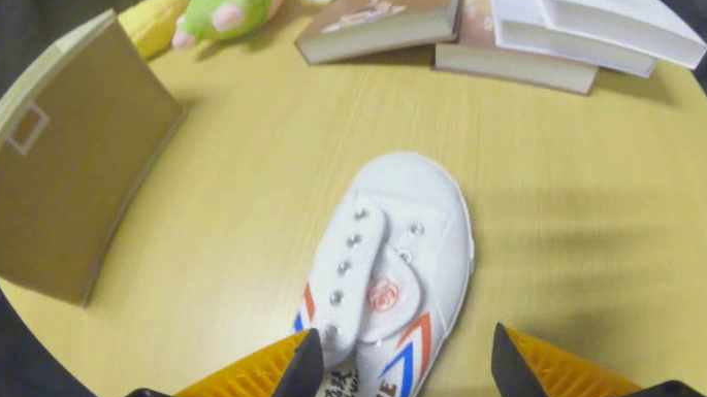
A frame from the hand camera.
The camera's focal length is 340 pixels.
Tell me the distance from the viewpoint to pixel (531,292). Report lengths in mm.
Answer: Measured from the camera, pixel (531,292) is 203 millimeters away.
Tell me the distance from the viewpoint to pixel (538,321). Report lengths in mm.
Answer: Measured from the camera, pixel (538,321) is 192 millimeters away.
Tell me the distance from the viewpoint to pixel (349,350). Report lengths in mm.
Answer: Measured from the camera, pixel (349,350) is 165 millimeters away.
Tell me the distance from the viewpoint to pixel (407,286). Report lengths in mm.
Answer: Measured from the camera, pixel (407,286) is 179 millimeters away.
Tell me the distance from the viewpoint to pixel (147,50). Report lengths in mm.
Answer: Measured from the camera, pixel (147,50) is 447 millimeters away.
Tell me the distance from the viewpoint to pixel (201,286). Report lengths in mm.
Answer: Measured from the camera, pixel (201,286) is 258 millimeters away.
